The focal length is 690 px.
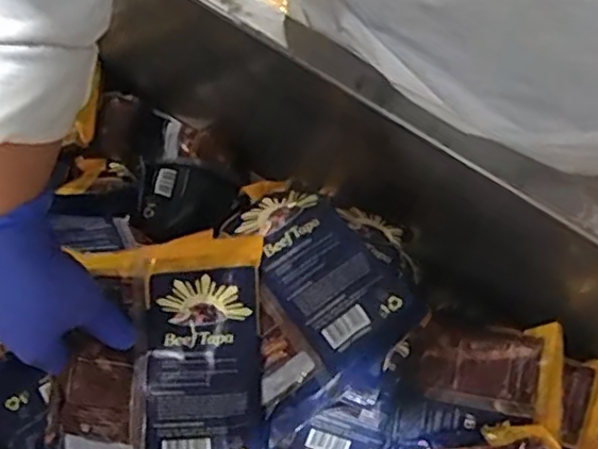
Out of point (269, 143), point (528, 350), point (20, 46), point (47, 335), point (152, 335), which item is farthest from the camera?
point (269, 143)

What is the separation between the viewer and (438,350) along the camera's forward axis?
52.6 centimetres

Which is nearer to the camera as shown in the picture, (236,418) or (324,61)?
(236,418)

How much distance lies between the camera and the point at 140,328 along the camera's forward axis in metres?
0.45

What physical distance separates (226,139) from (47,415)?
0.995ft

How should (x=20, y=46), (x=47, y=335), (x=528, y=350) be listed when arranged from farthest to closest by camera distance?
(x=528, y=350)
(x=47, y=335)
(x=20, y=46)

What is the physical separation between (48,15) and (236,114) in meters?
0.34

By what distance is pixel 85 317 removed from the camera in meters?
0.41

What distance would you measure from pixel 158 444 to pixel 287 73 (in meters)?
0.36

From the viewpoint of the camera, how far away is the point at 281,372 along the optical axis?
17.51 inches

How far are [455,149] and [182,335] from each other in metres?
0.21

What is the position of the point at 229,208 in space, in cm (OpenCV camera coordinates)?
(-6.6, -1.4, 64.1)

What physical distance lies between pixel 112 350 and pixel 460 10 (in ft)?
1.06

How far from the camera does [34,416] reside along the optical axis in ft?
1.57

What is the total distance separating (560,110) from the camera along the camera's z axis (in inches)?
9.83

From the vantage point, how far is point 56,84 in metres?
0.35

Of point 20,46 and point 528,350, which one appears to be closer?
point 20,46

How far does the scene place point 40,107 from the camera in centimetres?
34.7

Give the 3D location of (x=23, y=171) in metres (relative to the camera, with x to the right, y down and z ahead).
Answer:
(-0.148, -0.027, 0.367)

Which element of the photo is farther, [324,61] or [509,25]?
[324,61]

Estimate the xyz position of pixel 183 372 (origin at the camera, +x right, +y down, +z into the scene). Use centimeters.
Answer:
(-7.5, 9.6, 43.3)

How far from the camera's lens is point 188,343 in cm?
43.8

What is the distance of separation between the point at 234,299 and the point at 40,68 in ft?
0.60
